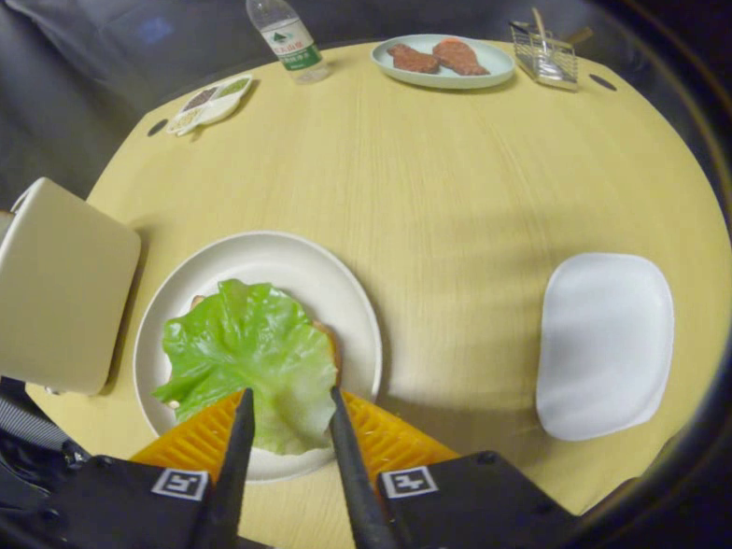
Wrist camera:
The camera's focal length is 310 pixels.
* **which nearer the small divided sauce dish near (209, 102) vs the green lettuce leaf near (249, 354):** the green lettuce leaf
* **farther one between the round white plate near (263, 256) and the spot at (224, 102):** the spot at (224, 102)
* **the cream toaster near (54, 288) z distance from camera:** 6.6 inches
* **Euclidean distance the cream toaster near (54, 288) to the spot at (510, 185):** 16.6 inches
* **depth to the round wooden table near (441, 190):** 9.7 inches
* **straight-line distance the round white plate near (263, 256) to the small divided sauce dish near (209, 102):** 17.1 inches
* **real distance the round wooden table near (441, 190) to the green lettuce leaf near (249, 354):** 8.1 inches
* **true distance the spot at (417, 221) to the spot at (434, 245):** 1.1 inches
